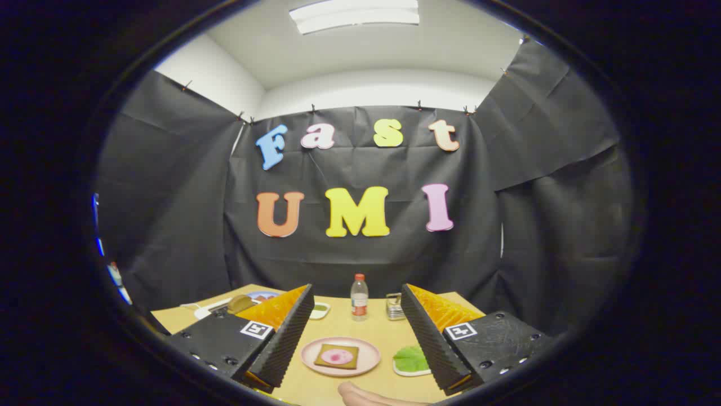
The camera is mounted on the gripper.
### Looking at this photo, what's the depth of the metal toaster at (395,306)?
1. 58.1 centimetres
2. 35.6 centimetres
1.

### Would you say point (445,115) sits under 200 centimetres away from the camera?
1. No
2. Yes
2.

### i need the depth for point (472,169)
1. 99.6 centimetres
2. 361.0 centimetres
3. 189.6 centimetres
1.

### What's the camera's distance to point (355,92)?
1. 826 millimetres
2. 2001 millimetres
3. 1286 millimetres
3.

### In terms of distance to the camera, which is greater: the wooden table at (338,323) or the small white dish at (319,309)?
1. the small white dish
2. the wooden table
1.

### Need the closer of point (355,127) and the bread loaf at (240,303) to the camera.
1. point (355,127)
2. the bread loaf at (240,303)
2.

